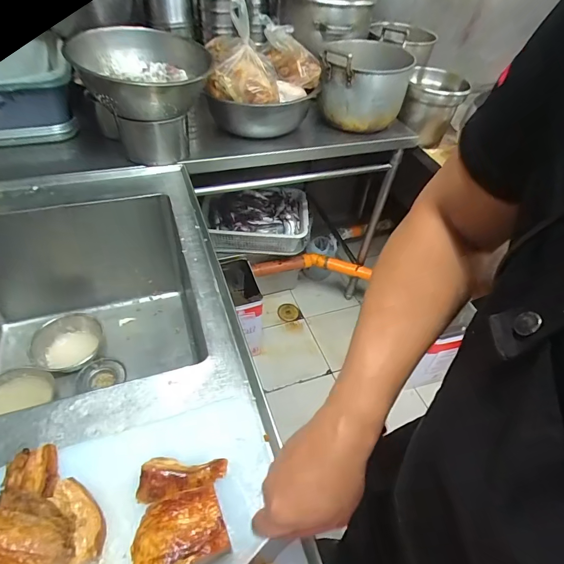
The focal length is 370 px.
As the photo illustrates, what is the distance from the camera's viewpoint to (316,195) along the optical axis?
177.3cm

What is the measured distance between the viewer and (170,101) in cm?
85.7

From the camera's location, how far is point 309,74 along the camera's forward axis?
1062 millimetres

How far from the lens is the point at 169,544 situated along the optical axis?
36.9 cm

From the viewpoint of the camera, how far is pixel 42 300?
3.453ft

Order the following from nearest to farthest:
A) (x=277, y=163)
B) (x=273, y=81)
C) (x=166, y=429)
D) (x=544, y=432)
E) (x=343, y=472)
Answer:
(x=544, y=432) → (x=343, y=472) → (x=166, y=429) → (x=273, y=81) → (x=277, y=163)

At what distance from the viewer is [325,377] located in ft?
4.934

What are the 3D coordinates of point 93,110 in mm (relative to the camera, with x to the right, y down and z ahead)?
(-528, -480, 1046)

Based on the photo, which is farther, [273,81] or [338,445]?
[273,81]

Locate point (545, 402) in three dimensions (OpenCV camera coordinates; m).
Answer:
(0.137, 0.063, 0.195)

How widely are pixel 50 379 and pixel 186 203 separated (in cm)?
54.1

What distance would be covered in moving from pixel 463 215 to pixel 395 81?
96.3cm

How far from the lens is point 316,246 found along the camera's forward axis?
1.776m

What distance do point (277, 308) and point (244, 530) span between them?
132.4 centimetres

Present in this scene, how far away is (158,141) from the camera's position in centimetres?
96.2

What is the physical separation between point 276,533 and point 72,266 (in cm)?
92.9

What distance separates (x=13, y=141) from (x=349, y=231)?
56.26 inches

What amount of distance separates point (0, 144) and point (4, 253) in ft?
1.075

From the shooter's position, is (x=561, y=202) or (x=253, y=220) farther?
(x=253, y=220)

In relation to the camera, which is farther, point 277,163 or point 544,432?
point 277,163

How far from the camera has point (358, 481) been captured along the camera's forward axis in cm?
33.2

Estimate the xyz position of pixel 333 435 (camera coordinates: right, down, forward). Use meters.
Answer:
(0.047, 0.141, 0.342)

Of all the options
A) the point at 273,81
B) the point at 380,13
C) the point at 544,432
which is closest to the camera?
the point at 544,432
